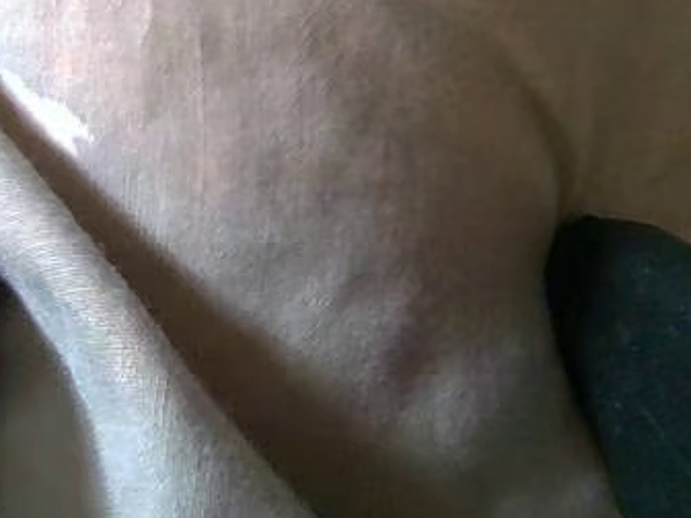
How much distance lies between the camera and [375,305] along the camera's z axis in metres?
0.085

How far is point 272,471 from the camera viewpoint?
82 mm

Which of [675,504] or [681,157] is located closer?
[675,504]

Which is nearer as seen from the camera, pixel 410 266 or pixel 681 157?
pixel 410 266

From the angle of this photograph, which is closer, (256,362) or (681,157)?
(256,362)

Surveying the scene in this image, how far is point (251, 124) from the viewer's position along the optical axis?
0.081 metres

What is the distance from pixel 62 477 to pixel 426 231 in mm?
44

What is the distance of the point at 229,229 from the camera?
8.2cm

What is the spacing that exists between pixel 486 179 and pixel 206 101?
0.031 m

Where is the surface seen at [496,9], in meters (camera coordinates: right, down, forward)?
(0.015, -0.026, 0.085)

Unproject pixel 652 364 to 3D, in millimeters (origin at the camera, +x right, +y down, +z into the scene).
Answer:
(29, 10, 83)

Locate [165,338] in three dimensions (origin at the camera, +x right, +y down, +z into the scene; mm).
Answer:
(-18, 8, 82)

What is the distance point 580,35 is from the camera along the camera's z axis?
0.092m

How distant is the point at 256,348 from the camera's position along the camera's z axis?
8.4cm

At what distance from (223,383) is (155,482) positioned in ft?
0.040

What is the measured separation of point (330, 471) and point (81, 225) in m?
0.037

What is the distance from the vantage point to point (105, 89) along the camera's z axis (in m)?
0.082

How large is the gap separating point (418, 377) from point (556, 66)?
0.121 ft

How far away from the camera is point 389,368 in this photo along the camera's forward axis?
8.7 centimetres

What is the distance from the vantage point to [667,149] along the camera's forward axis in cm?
10.7

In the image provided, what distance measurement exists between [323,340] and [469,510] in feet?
0.088
